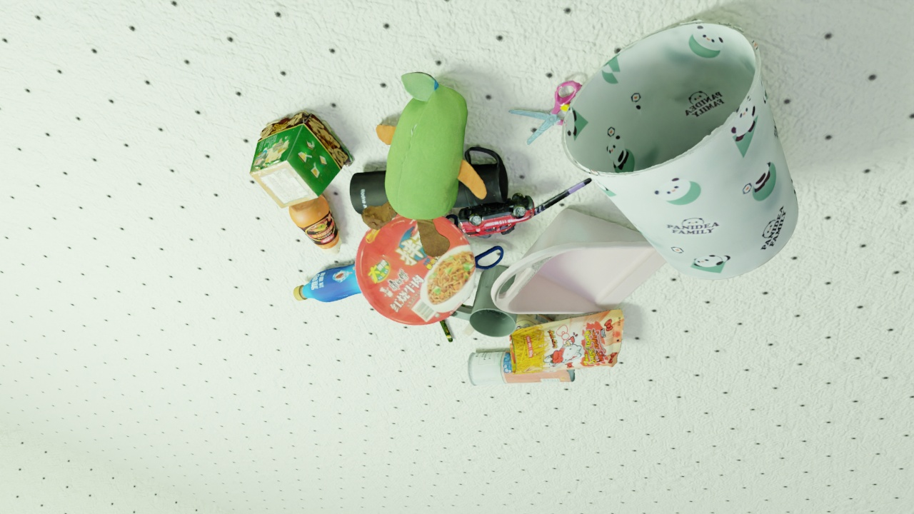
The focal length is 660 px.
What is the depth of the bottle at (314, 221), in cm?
115.2
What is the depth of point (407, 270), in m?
1.034
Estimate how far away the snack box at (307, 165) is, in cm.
101.3
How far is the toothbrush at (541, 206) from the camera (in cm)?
104.2
